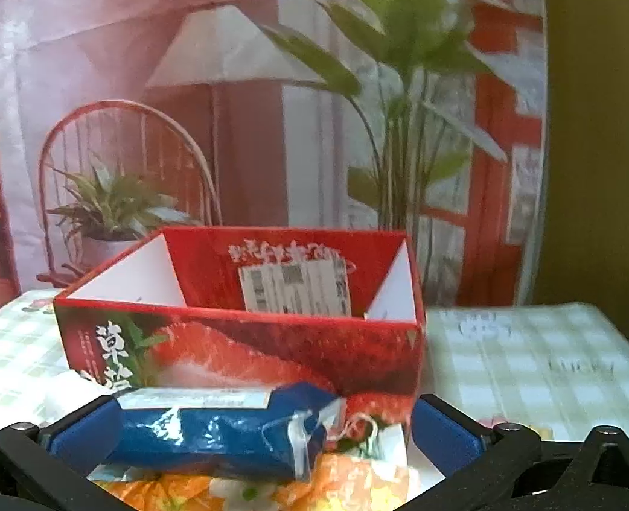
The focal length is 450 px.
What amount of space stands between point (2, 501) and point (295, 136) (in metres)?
0.676

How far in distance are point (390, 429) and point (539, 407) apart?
0.188 m

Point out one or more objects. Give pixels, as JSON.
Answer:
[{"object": "orange floral packet", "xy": [240, 495]}, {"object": "blue pouch", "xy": [216, 435]}]

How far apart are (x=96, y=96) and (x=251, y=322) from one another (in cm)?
63.4

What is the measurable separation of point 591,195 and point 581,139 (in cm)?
9.0

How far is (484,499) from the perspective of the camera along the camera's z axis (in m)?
0.063

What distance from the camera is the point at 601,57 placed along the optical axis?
54.2 centimetres

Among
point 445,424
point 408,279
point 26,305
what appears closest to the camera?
point 445,424

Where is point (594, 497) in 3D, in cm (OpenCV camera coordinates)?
(4.7, 3.8, 5.6)

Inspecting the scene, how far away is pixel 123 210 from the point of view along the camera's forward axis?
76.9cm

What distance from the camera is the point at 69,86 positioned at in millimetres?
730

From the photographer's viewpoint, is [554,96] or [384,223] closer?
[554,96]

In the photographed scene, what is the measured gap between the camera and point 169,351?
342mm

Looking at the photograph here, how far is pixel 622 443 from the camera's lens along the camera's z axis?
0.237 feet

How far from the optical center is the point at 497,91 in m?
0.601

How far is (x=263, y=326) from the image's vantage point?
0.317 metres

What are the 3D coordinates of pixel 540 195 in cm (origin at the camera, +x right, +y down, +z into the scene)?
(34.1, -9.5, 61.8)

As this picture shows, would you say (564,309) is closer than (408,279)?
No
